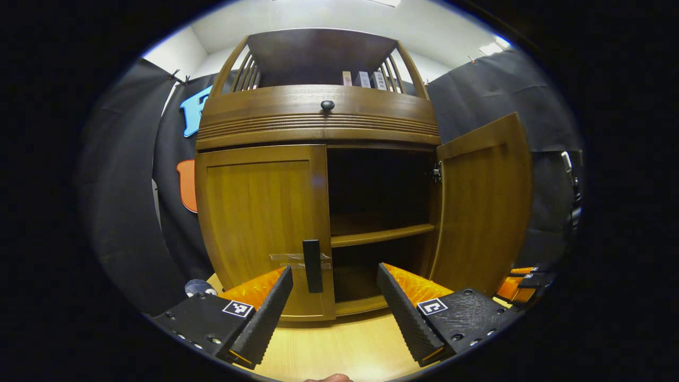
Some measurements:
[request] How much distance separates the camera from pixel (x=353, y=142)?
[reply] 31.0 cm
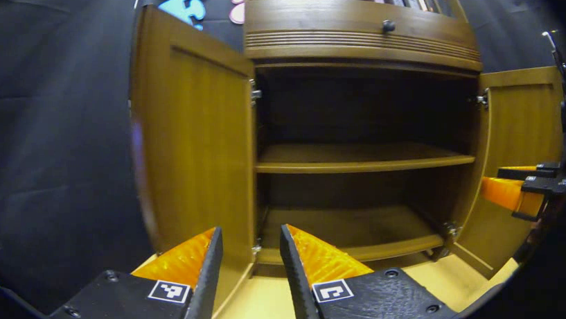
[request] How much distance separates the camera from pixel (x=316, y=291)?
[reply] 7.3 cm
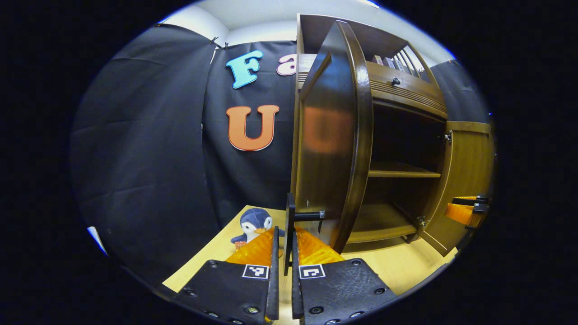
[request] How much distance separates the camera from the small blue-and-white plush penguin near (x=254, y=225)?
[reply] 37.4 cm
